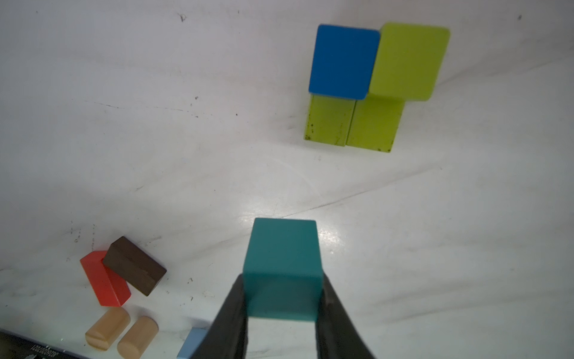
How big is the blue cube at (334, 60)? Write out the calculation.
Actual size ≈ 3.0 cm
Endpoints: (313, 57), (373, 66)
Apparent size = sqrt((373 - 313)^2 + (66 - 57)^2) = 61 px
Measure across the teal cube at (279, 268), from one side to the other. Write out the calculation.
Actual size ≈ 3.0 cm
Endpoints: (243, 266), (323, 271)
Apparent size = sqrt((323 - 243)^2 + (271 - 266)^2) = 80 px
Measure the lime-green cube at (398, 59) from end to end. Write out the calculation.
Actual size ≈ 2.9 cm
Endpoints: (376, 55), (439, 67)
Apparent size = sqrt((439 - 376)^2 + (67 - 55)^2) = 64 px
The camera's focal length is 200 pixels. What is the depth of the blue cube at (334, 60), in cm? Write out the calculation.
Distance from the camera = focal length * actual size / apparent size = 200 * 3.0 / 61 = 9.8 cm
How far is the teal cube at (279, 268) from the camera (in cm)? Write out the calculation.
Distance from the camera = focal length * actual size / apparent size = 200 * 3.0 / 80 = 7.5 cm
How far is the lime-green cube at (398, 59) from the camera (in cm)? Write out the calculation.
Distance from the camera = focal length * actual size / apparent size = 200 * 2.9 / 64 = 9.1 cm
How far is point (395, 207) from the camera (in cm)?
16.1
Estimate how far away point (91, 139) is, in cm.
19.0
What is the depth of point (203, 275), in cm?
21.5
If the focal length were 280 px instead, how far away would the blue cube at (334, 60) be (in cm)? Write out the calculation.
Distance from the camera = focal length * actual size / apparent size = 280 * 3.0 / 61 = 13.8 cm
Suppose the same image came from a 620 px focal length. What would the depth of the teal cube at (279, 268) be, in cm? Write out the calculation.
Distance from the camera = focal length * actual size / apparent size = 620 * 3.0 / 80 = 23.2 cm
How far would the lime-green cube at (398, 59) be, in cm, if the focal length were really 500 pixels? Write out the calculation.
Distance from the camera = focal length * actual size / apparent size = 500 * 2.9 / 64 = 22.7 cm
